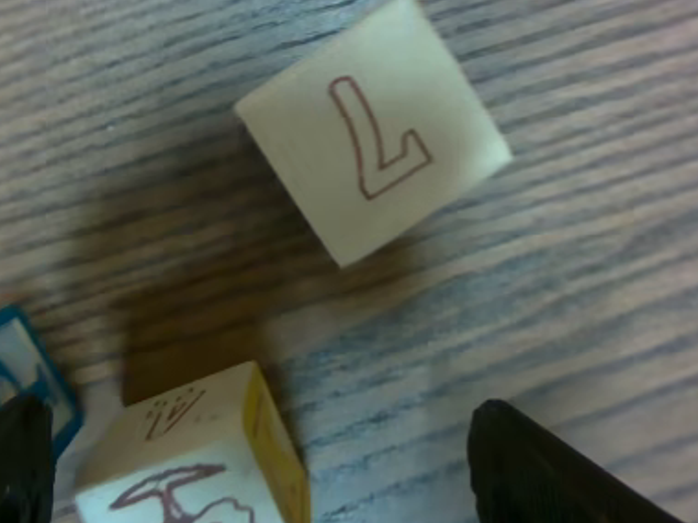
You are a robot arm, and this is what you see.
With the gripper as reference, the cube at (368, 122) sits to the right.
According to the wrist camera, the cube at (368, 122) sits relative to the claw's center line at 2 inches up.
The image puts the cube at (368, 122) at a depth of 3 inches.
